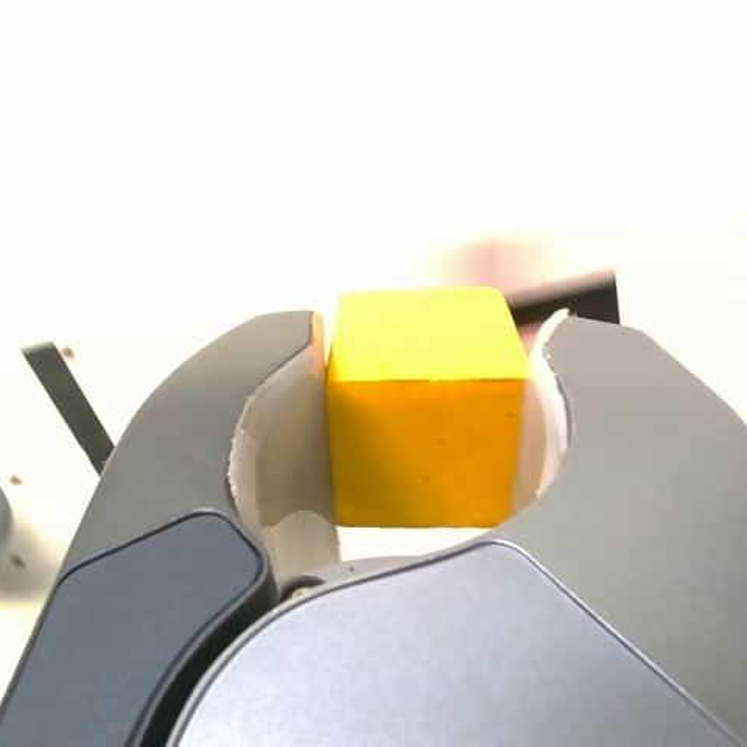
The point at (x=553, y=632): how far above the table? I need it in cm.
22.8 centimetres
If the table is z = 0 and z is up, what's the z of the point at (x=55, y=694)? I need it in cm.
23.2 centimetres
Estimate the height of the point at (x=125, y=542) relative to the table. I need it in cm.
21.5 centimetres
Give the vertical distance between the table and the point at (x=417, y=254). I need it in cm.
0.0 centimetres
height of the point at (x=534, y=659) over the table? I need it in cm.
23.0 centimetres
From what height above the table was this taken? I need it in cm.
26.6 centimetres
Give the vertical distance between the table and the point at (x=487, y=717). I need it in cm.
23.5 centimetres
